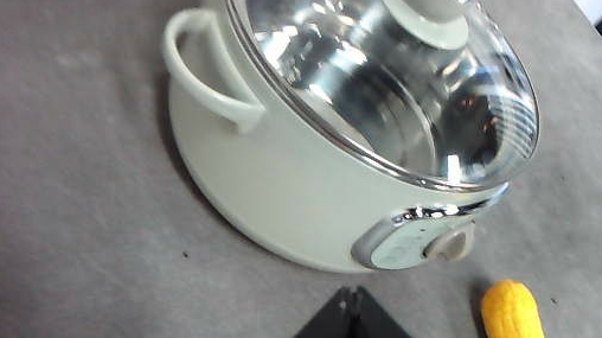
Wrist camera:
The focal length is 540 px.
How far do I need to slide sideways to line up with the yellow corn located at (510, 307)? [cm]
right: 12.7 centimeters
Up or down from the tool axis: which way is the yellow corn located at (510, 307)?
down
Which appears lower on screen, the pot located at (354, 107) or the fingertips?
the fingertips
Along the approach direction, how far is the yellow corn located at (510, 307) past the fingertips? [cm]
25.7 centimeters
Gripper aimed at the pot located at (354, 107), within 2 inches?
yep
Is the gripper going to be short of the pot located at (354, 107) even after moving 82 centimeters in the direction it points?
nope
